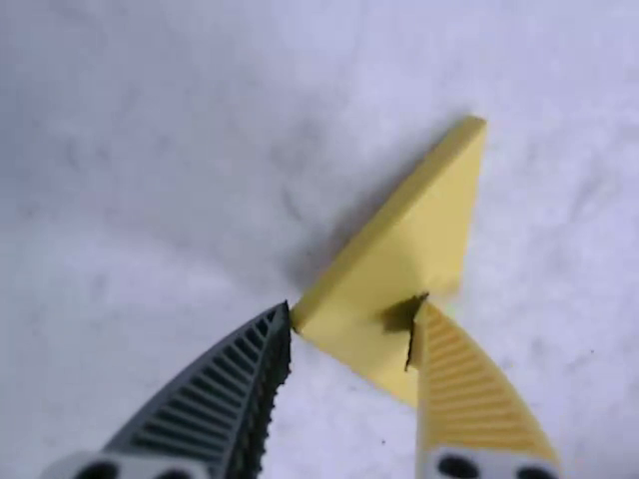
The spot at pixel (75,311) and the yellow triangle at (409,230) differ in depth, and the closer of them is the yellow triangle at (409,230).
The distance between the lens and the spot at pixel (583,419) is 14.4 cm.
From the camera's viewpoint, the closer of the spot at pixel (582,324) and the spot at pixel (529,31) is the spot at pixel (529,31).
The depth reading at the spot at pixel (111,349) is 13.5 cm.
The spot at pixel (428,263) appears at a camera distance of 11.3 cm.
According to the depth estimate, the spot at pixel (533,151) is 10.5 cm from the camera.
